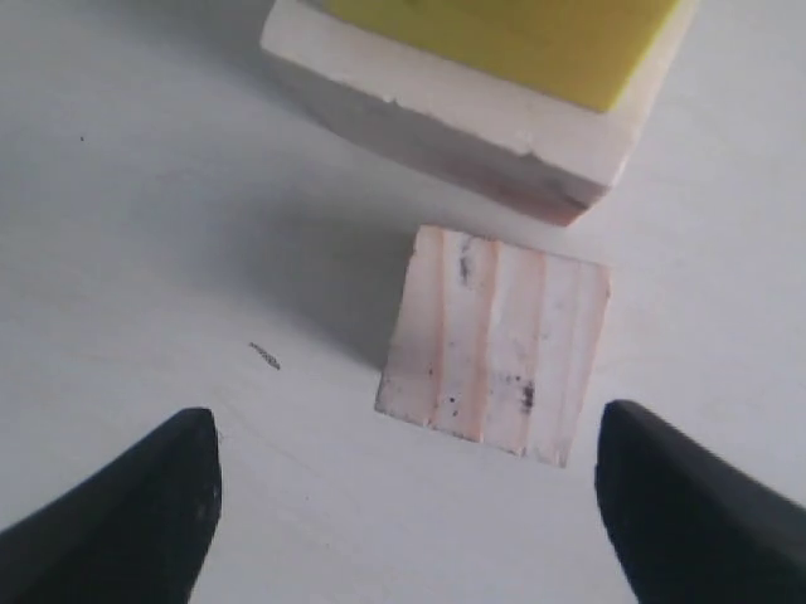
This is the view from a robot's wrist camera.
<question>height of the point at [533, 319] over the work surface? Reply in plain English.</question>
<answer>Measured up from the work surface, the point at [533, 319] is at 50 mm.</answer>
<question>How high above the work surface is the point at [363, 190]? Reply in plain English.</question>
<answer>Measured up from the work surface, the point at [363, 190] is at 0 mm.</answer>
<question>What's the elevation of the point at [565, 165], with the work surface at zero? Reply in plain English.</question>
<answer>Relative to the work surface, the height of the point at [565, 165] is 81 mm.</answer>
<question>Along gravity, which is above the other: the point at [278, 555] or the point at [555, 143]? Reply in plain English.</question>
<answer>Of the point at [278, 555] and the point at [555, 143], the point at [555, 143] is higher.</answer>
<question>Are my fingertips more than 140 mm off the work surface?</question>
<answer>no</answer>
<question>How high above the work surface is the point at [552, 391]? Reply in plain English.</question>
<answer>Measured up from the work surface, the point at [552, 391] is at 50 mm.</answer>
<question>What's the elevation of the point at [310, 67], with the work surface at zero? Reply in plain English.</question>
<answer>Relative to the work surface, the height of the point at [310, 67] is 80 mm.</answer>
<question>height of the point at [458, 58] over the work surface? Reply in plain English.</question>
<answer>The point at [458, 58] is 83 mm above the work surface.</answer>
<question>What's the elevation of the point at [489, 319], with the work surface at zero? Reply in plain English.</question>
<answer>The point at [489, 319] is 50 mm above the work surface.</answer>
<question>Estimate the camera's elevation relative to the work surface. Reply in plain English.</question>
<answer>The lens's height over the work surface is 206 mm.</answer>
